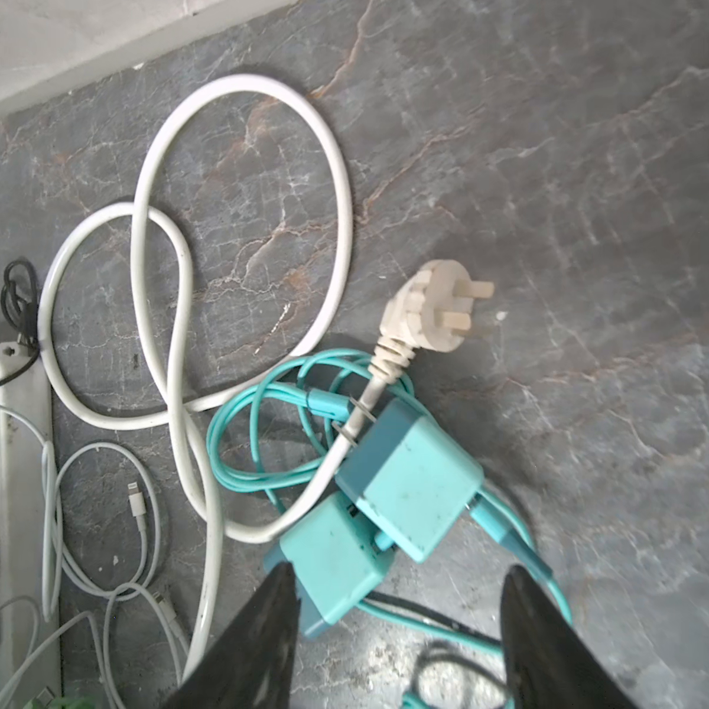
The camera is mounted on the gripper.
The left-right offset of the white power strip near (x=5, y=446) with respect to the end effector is 0.249 m to the left.
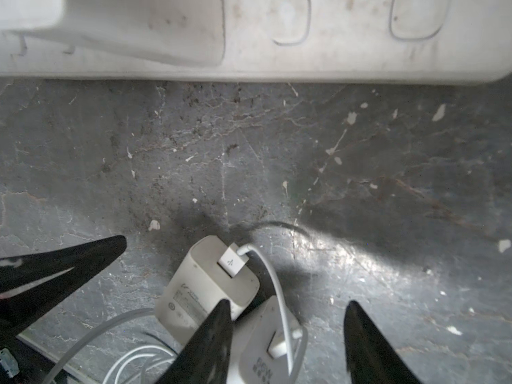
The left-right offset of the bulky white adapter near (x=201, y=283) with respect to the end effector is 0.048 m to the left.
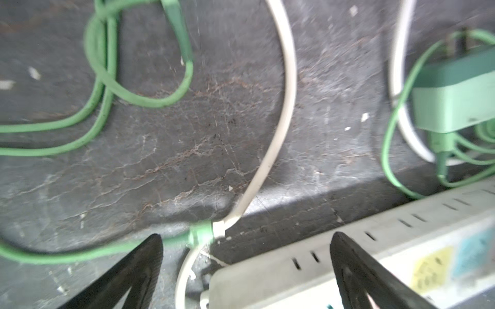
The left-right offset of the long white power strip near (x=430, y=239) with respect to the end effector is 0.117 m to the right.
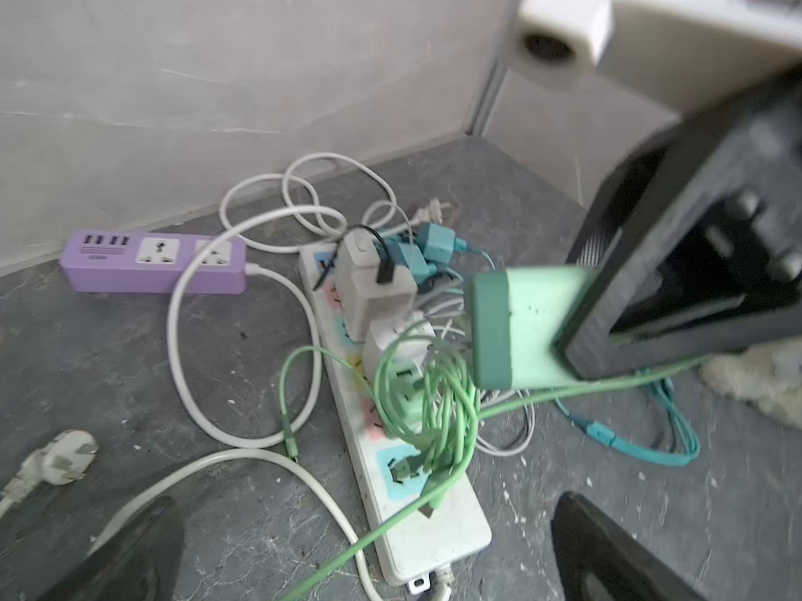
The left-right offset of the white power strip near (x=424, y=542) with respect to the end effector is 0.040 m to the right.
